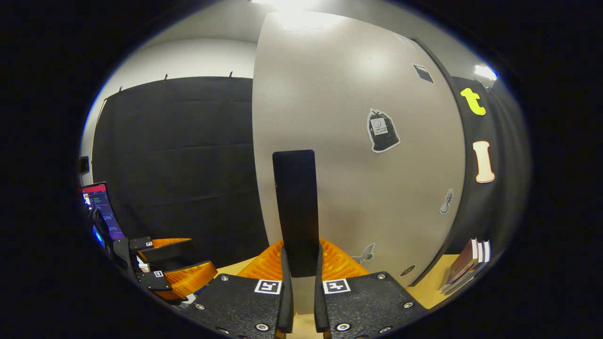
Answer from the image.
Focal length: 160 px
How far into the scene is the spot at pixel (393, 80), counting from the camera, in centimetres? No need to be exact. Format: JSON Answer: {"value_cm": 11}
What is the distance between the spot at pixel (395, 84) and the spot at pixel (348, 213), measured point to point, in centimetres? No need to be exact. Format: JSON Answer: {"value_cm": 17}
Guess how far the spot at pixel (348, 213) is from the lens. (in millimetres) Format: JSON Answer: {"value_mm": 141}
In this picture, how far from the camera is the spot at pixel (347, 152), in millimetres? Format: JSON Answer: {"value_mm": 138}
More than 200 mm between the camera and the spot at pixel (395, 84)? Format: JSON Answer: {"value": false}
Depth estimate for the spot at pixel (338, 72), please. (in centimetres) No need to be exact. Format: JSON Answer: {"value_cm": 13}
